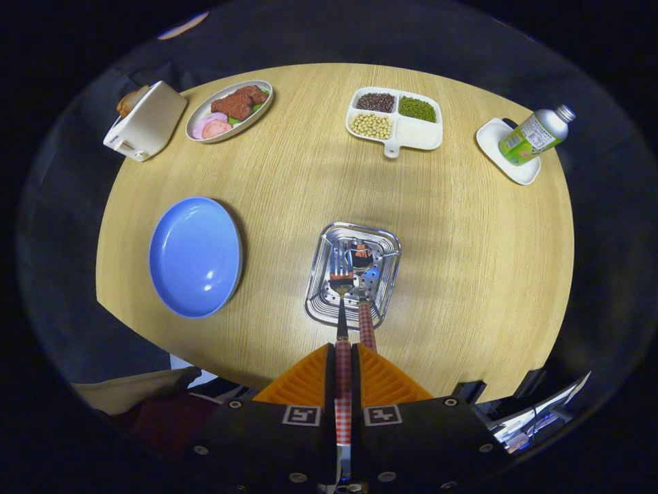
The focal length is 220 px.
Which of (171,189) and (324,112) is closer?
(324,112)

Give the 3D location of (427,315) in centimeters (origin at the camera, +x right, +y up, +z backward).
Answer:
(12.5, -10.1, -25.6)

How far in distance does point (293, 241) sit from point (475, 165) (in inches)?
11.95

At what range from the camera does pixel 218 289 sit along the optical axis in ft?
0.965

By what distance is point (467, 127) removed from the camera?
27.7 cm

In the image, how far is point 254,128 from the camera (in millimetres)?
331

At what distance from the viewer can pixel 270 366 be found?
27.5cm

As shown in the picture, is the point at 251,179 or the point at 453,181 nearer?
the point at 453,181

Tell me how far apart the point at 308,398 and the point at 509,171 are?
40.9 cm

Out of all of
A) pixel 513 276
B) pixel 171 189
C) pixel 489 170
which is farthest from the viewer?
pixel 171 189

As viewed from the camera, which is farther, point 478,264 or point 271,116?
point 271,116

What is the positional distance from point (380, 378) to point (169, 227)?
391 mm

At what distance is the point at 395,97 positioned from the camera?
0.286m

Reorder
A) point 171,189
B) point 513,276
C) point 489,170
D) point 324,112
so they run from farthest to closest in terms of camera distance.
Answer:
point 171,189 → point 324,112 → point 489,170 → point 513,276

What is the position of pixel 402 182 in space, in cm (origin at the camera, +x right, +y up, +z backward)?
(9.9, 10.2, -28.4)

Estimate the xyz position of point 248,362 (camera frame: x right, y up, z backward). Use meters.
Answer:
(-0.125, -0.196, -0.280)

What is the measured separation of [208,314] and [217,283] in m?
0.055

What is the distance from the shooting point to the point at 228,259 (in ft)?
0.976

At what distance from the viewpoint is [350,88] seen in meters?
0.317

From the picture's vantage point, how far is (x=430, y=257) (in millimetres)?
266

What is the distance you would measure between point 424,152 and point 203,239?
0.364 metres

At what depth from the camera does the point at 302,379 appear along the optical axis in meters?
0.093

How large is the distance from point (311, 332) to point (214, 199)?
27.4cm
